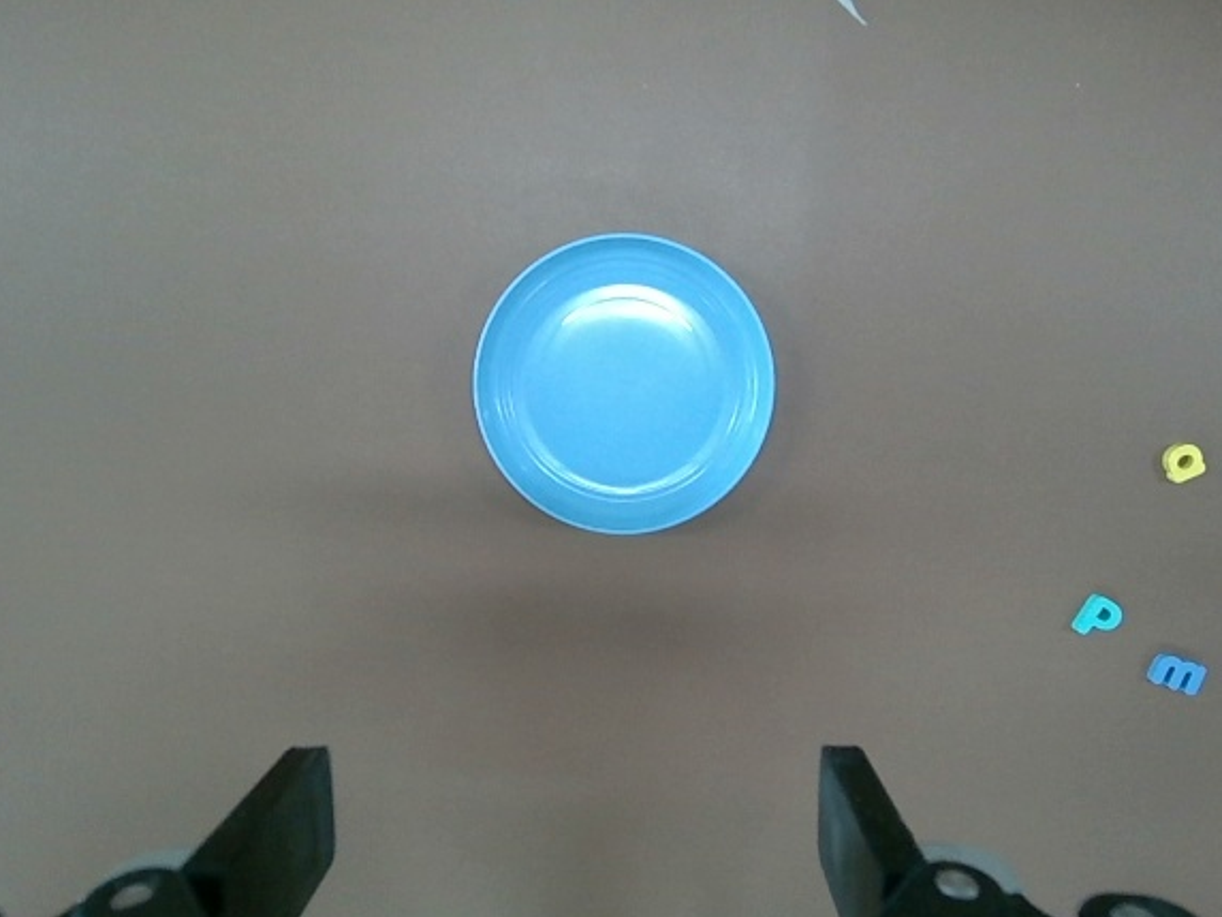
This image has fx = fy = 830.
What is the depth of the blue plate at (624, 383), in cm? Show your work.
Real size: about 19.9 cm
Edge pixels: (517, 491), (731, 277)
Size in pixels = sqrt((731 - 517)^2 + (491 - 277)^2) = 303 px
Distance = focal length * real size / size in pixels = 830 * 19.9 / 303 = 54.5 cm
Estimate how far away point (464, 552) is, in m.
0.584
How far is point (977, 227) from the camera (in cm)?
55.6
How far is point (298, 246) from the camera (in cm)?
54.8
